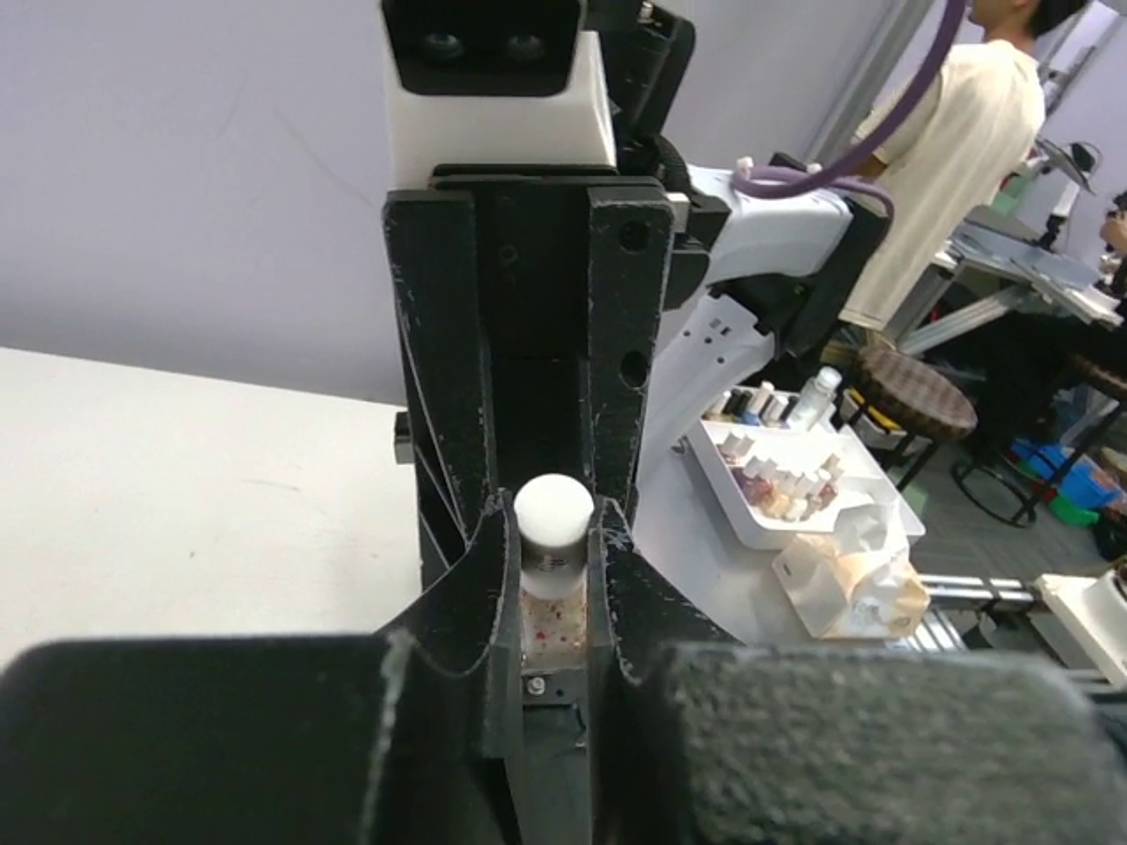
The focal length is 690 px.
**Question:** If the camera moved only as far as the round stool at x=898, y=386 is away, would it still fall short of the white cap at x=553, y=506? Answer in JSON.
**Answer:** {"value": "no"}

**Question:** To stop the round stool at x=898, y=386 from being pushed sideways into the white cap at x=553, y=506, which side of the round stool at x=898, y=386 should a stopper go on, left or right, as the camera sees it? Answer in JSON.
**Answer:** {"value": "left"}

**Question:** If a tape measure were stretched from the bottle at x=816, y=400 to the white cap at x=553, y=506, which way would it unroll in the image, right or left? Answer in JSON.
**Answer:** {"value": "left"}

